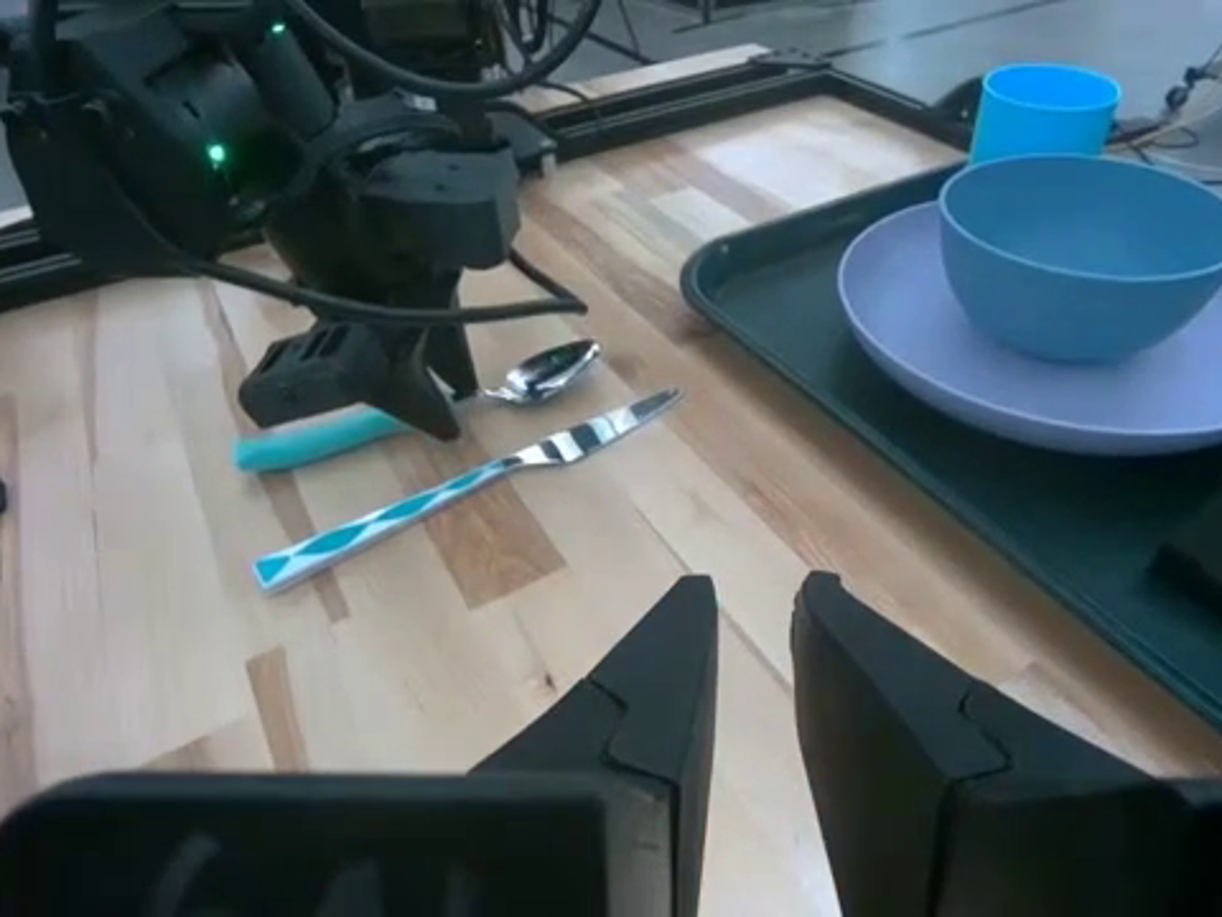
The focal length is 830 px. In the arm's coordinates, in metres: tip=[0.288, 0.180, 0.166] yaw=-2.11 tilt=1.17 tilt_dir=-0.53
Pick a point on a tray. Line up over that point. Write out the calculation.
Tray: at (1113, 505)
Going straight down, the gripper lands: below the image
Error right in the image ≈ 0.191 m
Error up in the image ≈ 0.196 m
Image right, in the arm's axes = (cos(yaw), sin(yaw)) = (cos(-2.11), sin(-2.11)) = (-0.513, -0.858)
Image up, in the arm's axes = (-sin(yaw), cos(yaw)) = (0.858, -0.513)
Move = error right × image right + error up × image up = 0.191 × (-0.513, -0.858) + 0.196 × (0.858, -0.513) = (0.070, -0.264) m
Goal = tip + move = (0.288, 0.180) + (0.070, -0.264) = (0.358, -0.084) m
Length of the move = √(0.070² + (-0.264)²) = 0.273 m
Lined up to begin with (within 0.02 m)? 0.273 ≥ 0.02, so no
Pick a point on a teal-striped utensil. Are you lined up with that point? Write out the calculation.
Teal-striped utensil: at (281, 569)
Going straight down, the gripper lands: below the image
Error right in the image ≈ -0.183 m
Error up in the image ≈ 0.161 m
Image right, in the arm's axes = (cos(yaw), sin(yaw)) = (cos(-2.11), sin(-2.11)) = (-0.513, -0.858)
Image up, in the arm's axes = (-sin(yaw), cos(yaw)) = (0.858, -0.513)
Move = error right × image right + error up × image up = -0.183 × (-0.513, -0.858) + 0.161 × (0.858, -0.513) = (0.232, 0.074) m
Goal = tip + move = (0.288, 0.180) + (0.232, 0.074) = (0.520, 0.254) m
Length of the move = √(0.232² + 0.074²) = 0.244 m
Lined up (within 0.02 m)? 0.244 ≥ 0.02, so no
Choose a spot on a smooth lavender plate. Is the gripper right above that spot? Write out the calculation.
Smooth lavender plate: at (1192, 393)
Going straight down, the gripper lands: below the image
Error right in the image ≈ 0.250 m
Error up in the image ≈ 0.259 m
Image right, in the arm's axes = (cos(yaw), sin(yaw)) = (cos(-2.11), sin(-2.11)) = (-0.513, -0.858)
Image up, in the arm's axes = (-sin(yaw), cos(yaw)) = (0.858, -0.513)
Move = error right × image right + error up × image up = 0.250 × (-0.513, -0.858) + 0.259 × (0.858, -0.513) = (0.094, -0.347) m
Goal = tip + move = (0.288, 0.180) + (0.094, -0.347) = (0.382, -0.167) m
Length of the move = √(0.094² + (-0.347)²) = 0.360 m
Lined up (within 0.02 m)? 0.360 ≥ 0.02, so no
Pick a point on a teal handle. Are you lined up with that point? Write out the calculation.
Teal handle: at (281, 449)
Going straight down, the gripper lands: below the image
Error right in the image ≈ -0.209 m
Error up in the image ≈ 0.237 m
Image right, in the arm's axes = (cos(yaw), sin(yaw)) = (cos(-2.11), sin(-2.11)) = (-0.513, -0.858)
Image up, in the arm's axes = (-sin(yaw), cos(yaw)) = (0.858, -0.513)
Move = error right × image right + error up × image up = -0.209 × (-0.513, -0.858) + 0.237 × (0.858, -0.513) = (0.311, 0.058) m
Goal = tip + move = (0.288, 0.180) + (0.311, 0.058) = (0.599, 0.238) m
Length of the move = √(0.311² + 0.058²) = 0.316 m
Lined up (within 0.02 m)? 0.316 ≥ 0.02, so no
